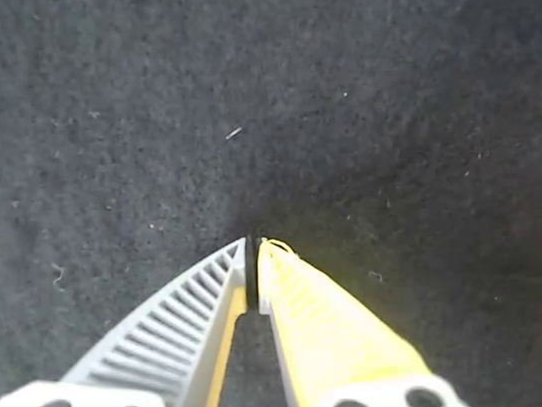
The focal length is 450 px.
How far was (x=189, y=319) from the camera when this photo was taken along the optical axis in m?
0.095

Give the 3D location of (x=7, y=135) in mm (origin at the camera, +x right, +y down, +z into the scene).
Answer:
(-68, -18, 118)

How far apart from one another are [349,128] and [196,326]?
2.32 inches

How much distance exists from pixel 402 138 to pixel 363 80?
0.018 m

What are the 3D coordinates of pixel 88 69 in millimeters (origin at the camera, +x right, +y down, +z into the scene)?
(-45, -33, 112)

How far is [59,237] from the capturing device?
126 mm

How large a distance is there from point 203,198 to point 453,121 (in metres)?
0.066

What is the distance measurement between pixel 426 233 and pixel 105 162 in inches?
3.38

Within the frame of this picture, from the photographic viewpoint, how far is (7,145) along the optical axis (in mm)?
119

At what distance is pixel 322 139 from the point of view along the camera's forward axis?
0.376 ft

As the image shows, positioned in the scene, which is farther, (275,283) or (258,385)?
(258,385)

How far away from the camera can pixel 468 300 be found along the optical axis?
0.411 ft

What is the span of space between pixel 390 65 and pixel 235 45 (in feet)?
0.123

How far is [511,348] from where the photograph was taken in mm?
129

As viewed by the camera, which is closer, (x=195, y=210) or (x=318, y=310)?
(x=318, y=310)

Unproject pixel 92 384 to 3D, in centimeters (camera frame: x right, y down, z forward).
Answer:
(-3.0, 3.0, 7.9)

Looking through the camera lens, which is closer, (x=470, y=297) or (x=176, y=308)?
(x=176, y=308)

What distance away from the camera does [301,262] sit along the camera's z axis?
0.370ft

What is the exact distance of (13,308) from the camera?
5.25 inches

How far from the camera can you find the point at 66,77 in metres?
0.113

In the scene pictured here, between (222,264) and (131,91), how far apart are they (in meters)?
0.049
